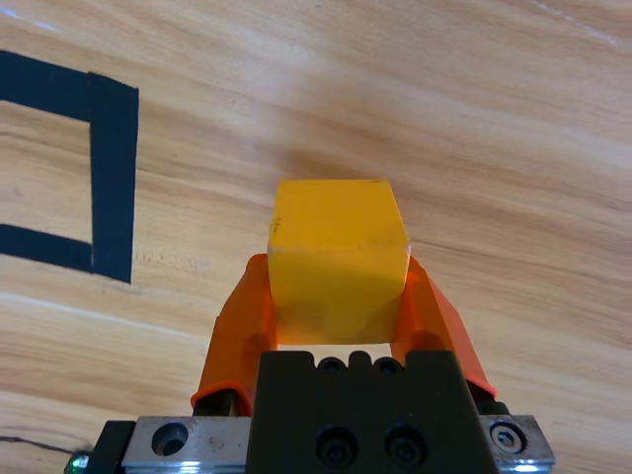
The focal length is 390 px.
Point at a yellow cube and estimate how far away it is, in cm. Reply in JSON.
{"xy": [339, 246], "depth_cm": 10.8}
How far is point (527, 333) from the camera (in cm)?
21.6
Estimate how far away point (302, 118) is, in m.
0.157
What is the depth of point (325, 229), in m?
0.114
